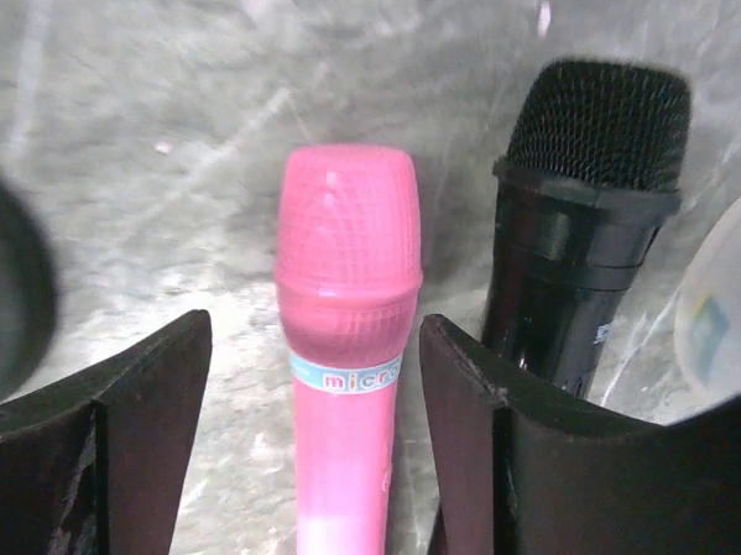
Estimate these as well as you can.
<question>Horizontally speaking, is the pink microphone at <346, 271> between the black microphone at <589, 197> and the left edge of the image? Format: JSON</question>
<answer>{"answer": "yes"}</answer>
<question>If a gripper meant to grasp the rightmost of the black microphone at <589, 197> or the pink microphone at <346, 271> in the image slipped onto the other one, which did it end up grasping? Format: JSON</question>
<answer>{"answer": "the pink microphone"}</answer>
